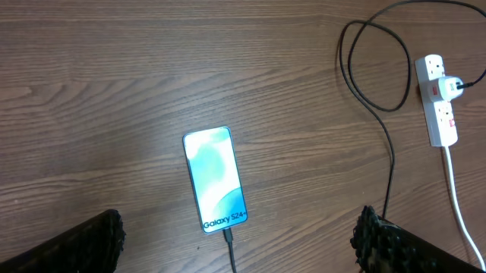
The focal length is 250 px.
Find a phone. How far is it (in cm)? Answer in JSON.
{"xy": [208, 143], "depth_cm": 38.9}
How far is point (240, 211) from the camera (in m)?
0.40
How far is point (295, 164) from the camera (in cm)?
44.8
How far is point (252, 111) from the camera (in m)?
0.42
